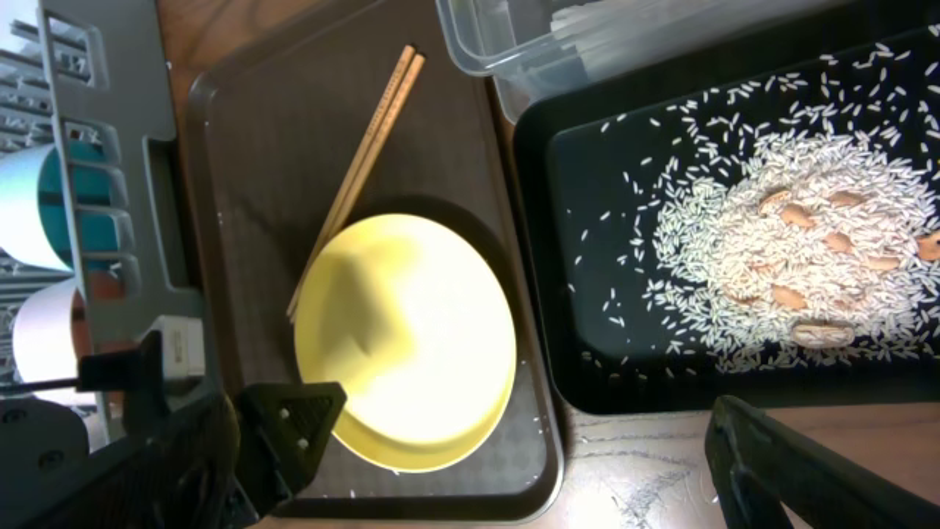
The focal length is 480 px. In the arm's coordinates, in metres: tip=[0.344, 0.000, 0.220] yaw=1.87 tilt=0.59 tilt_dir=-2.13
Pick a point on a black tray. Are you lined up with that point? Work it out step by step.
Black tray: pixel (569, 166)
Spot straight below the gripper: (612, 320)
Offset right in the picture ~ -0.027 m
Offset up in the picture ~ 0.100 m
Picture right, in the arm's axes = (cos(yaw), sin(yaw)) = (cos(1.87), sin(1.87)) = (-0.295, 0.956)
Picture up, in the arm's axes = (-sin(yaw), cos(yaw)) = (-0.956, -0.295)
Move = offset right * picture right + offset up * picture up = -0.027 * (-0.295, 0.956) + 0.100 * (-0.956, -0.295) = (-0.088, -0.055) m
New position = tip + move = (0.344, 0.000) + (-0.088, -0.055) = (0.256, -0.055) m
Distance to move = sqrt((-0.088)**2 + (-0.055)**2) = 0.104 m
Lined up (within 0.02 m)? 0.104 >= 0.02, so no
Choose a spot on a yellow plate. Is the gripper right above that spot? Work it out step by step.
Yellow plate: pixel (403, 328)
Spot straight below the gripper: (612, 320)
Offset right in the picture ~ -0.152 m
Offset up in the picture ~ -0.013 m
Picture right, in the arm's axes = (cos(yaw), sin(yaw)) = (cos(1.87), sin(1.87)) = (-0.295, 0.956)
Picture up, in the arm's axes = (-sin(yaw), cos(yaw)) = (-0.956, -0.295)
Move = offset right * picture right + offset up * picture up = -0.152 * (-0.295, 0.956) + (-0.013) * (-0.956, -0.295) = (0.057, -0.141) m
New position = tip + move = (0.344, 0.000) + (0.057, -0.141) = (0.401, -0.141) m
Distance to move = sqrt(0.057**2 + (-0.141)**2) = 0.152 m
Lined up (within 0.02 m)? 0.152 >= 0.02, so no
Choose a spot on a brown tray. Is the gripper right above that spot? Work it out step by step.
Brown tray: pixel (282, 103)
Spot straight below the gripper: (612, 320)
Offset right in the picture ~ -0.277 m
Offset up in the picture ~ 0.177 m
Picture right, in the arm's axes = (cos(yaw), sin(yaw)) = (cos(1.87), sin(1.87)) = (-0.295, 0.956)
Picture up, in the arm's axes = (-sin(yaw), cos(yaw)) = (-0.956, -0.295)
Move = offset right * picture right + offset up * picture up = -0.277 * (-0.295, 0.956) + 0.177 * (-0.956, -0.295) = (-0.087, -0.317) m
New position = tip + move = (0.344, 0.000) + (-0.087, -0.317) = (0.257, -0.317) m
Distance to move = sqrt((-0.087)**2 + (-0.317)**2) = 0.329 m
Lined up (within 0.02 m)? 0.329 >= 0.02, so no
